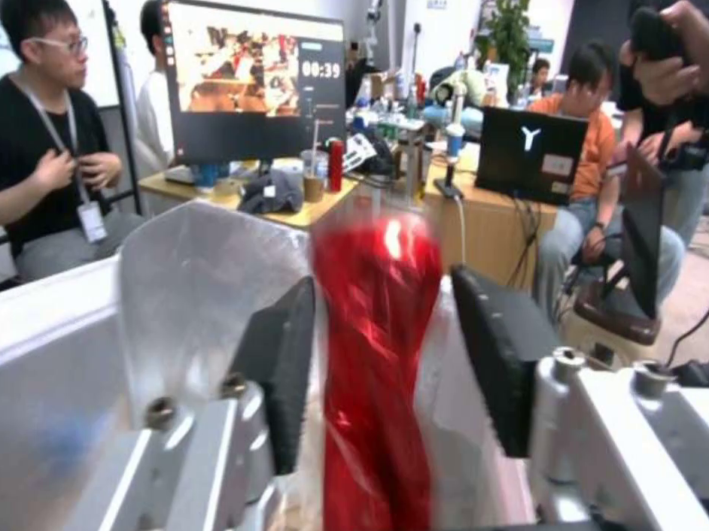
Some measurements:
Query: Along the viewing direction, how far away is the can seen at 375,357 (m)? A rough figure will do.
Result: About 0.12 m from the camera.
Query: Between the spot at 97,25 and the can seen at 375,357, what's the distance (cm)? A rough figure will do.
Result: That's roughly 288 cm.
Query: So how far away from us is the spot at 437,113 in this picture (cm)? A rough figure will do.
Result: Its depth is about 231 cm.
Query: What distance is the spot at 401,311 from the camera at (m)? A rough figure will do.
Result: Its depth is about 0.11 m.
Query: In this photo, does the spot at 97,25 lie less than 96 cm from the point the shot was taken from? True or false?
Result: false
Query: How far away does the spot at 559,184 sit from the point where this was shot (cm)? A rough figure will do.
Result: Roughly 135 cm.
